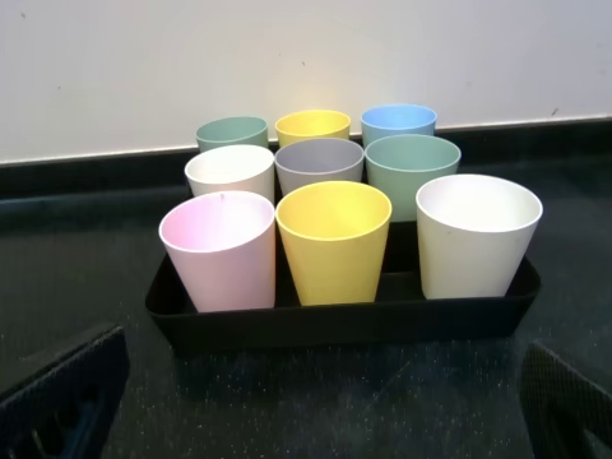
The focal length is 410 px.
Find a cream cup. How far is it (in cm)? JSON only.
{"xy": [477, 232], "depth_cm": 25.6}
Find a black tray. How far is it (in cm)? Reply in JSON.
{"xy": [337, 324], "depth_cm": 28.1}
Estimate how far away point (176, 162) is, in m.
0.498
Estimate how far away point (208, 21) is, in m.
0.447
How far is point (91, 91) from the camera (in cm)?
48.0
